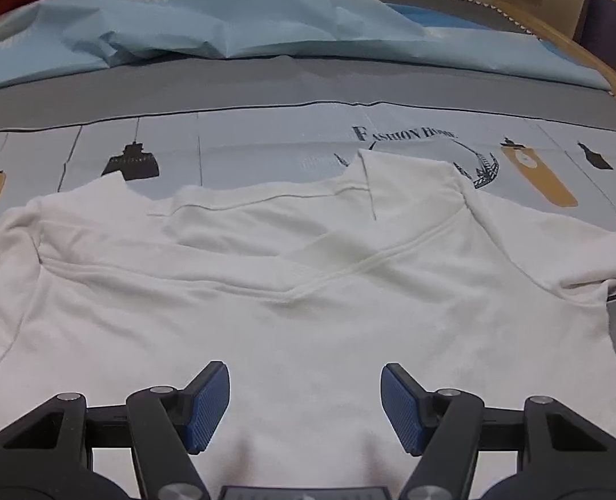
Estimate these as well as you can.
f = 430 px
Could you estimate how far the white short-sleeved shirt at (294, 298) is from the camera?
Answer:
11.2 inches
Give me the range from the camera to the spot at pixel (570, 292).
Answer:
12.4 inches
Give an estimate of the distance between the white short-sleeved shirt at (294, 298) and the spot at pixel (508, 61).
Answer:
26.7 inches
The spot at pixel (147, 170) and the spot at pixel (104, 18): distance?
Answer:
13.1 inches
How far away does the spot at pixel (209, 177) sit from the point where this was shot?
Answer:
14.4 inches
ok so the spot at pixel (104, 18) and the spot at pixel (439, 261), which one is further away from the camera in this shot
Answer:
The spot at pixel (104, 18)
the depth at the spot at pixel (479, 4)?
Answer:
43.8 inches
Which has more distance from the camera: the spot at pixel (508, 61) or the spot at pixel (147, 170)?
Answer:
The spot at pixel (508, 61)
